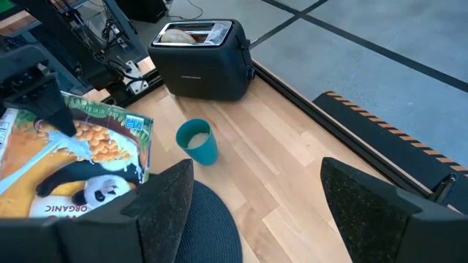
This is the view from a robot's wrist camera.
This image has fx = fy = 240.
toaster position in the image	(201, 59)
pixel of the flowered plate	not found
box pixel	(80, 158)
